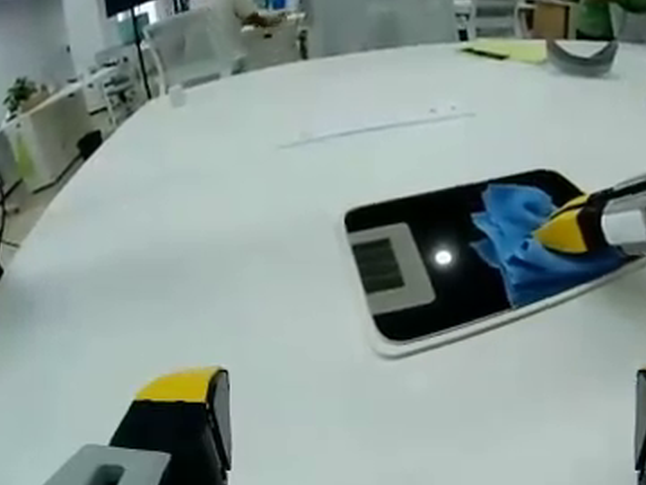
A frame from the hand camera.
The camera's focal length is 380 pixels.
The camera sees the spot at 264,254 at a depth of 34.6 centimeters.
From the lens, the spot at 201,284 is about 32.9 centimeters away.
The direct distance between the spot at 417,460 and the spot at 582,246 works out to 17.6 centimeters.
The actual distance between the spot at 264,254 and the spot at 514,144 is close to 33.0 centimeters.
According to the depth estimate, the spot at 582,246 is 21.4 centimeters from the camera.
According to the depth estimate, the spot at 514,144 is 42.4 centimeters from the camera.
